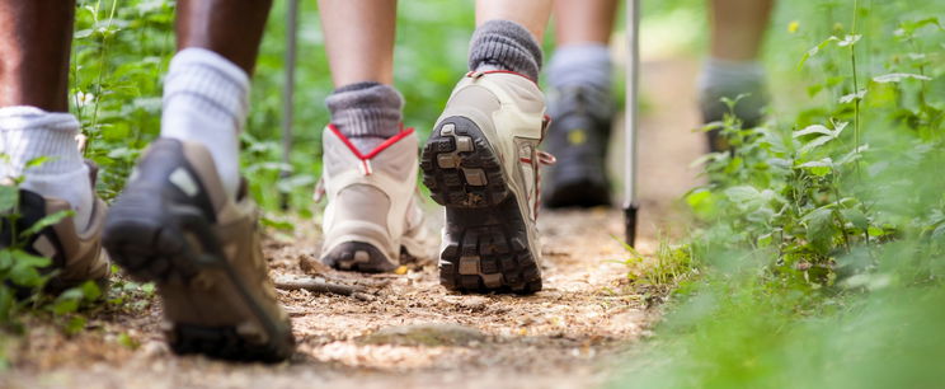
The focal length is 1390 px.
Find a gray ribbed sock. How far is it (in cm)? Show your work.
Location: (366, 113)
Opposite edges: (325, 104), (400, 120)
Size in pixels = √((400 - 325)² + (120 - 104)²) = 77 px
Real size ≈ 10.3 cm
Distance = focal length × real size / size in pixels = 1390 × 10.3 / 77 = 185.9 cm
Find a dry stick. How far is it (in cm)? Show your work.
Location: (324, 287)
Opposite edges: (276, 281), (374, 296)
Size in pixels = √((374 - 276)² + (296 - 281)²) = 99 px
Real size ≈ 12.0 cm
Distance = focal length × real size / size in pixels = 1390 × 12.0 / 99 = 168.5 cm
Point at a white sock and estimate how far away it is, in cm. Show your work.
Location: (207, 107)
Opposite edges: (189, 48), (234, 196)
Size in pixels = √((234 - 189)² + (196 - 48)²) = 155 px
Real size ≈ 14.1 cm
Distance = focal length × real size / size in pixels = 1390 × 14.1 / 155 = 126.4 cm
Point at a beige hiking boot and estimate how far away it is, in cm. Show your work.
Location: (489, 183)
Opposite edges: (487, 290), (489, 71)
Size in pixels = √((489 - 487)² + (290 - 71)²) = 219 px
Real size ≈ 25.5 cm
Distance = focal length × real size / size in pixels = 1390 × 25.5 / 219 = 161.8 cm
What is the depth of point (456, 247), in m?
1.649
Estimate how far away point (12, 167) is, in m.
1.378
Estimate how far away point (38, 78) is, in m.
1.396
